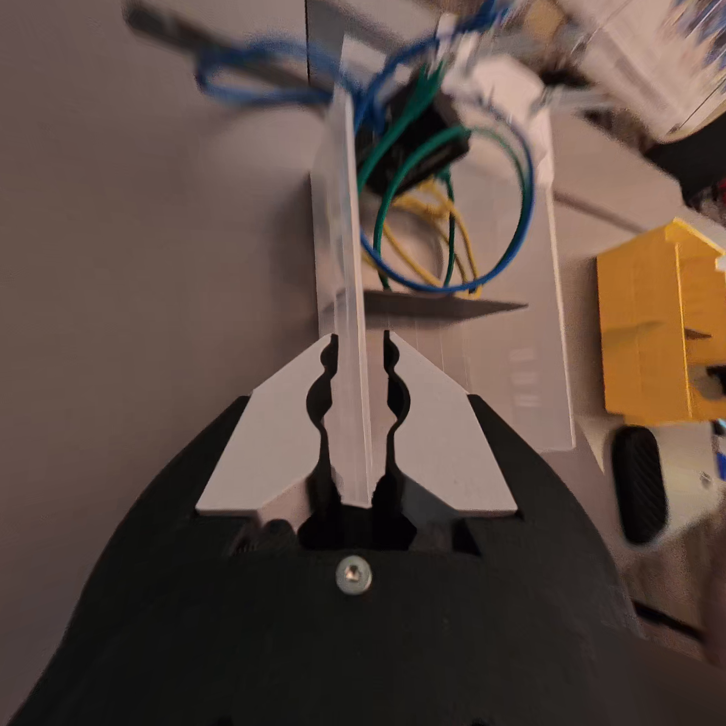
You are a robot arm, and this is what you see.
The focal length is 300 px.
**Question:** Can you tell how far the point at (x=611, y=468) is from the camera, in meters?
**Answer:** 0.493 meters.

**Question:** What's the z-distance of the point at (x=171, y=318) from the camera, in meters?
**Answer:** 0.221 meters.

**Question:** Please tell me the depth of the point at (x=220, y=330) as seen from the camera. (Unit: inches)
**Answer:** 9.3 inches.

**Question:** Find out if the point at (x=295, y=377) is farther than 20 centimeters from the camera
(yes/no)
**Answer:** No.

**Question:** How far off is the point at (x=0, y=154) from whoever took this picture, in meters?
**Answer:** 0.185 meters.

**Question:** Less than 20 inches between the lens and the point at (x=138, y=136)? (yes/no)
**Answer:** Yes.

